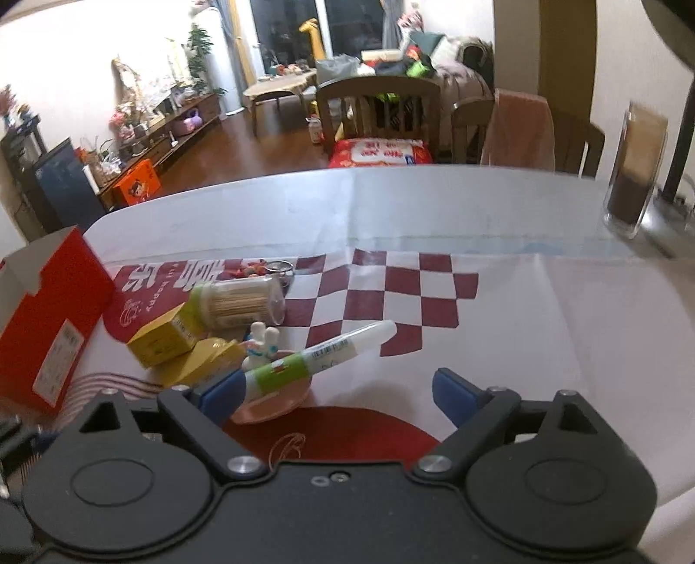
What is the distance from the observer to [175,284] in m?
0.347

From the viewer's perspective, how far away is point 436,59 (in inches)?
59.92

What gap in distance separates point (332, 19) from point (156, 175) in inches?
125.80

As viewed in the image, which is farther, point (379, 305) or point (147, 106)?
point (147, 106)

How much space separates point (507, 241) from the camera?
31.9 centimetres

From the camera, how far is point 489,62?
1.317 meters

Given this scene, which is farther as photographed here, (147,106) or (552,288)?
(147,106)

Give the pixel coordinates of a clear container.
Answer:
(634, 174)

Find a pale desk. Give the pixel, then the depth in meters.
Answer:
(435, 204), 0.380 meters

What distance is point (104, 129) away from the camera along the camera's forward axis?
2054mm

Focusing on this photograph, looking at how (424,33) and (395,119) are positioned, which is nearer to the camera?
(395,119)

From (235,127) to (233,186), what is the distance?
3546 mm

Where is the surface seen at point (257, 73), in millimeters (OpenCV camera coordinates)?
(-1194, -3233, 3739)

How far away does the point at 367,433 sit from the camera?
204mm

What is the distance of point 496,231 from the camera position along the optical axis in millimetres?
333

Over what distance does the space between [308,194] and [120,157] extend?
9.416ft

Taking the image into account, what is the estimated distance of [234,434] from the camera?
21.7 centimetres

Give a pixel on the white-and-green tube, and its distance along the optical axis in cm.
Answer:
(322,352), 21.0 cm

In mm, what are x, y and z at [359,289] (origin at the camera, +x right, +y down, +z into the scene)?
(16, -8, 284)

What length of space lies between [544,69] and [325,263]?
197.0 centimetres
